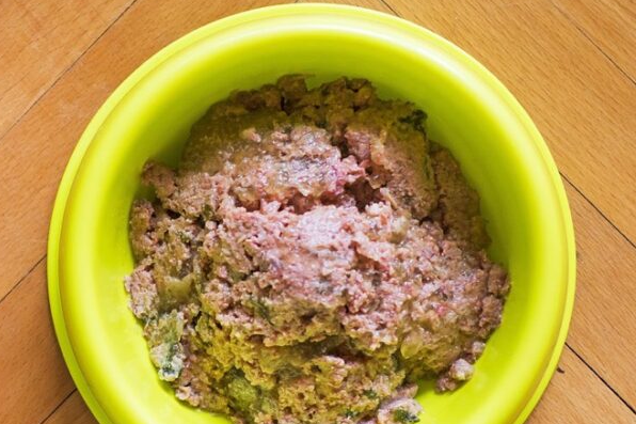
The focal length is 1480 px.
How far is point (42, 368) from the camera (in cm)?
68.6
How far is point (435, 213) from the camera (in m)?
0.65
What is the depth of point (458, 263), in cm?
63.8
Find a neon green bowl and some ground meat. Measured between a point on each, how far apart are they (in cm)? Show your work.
Neon green bowl: pixel (165, 131), depth ≈ 64.8 cm
Ground meat: pixel (313, 266), depth ≈ 60.8 cm
Gap in the image plane ≈ 8.4 cm
Depth gap = 64.8 − 60.8 = 4.0 cm
Straight-line distance = √(gap in the image plane² + depth gap²) = √(8.4² + 4.0²) = 9.3 cm
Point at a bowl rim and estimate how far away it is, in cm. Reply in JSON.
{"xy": [60, 222], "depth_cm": 67.2}
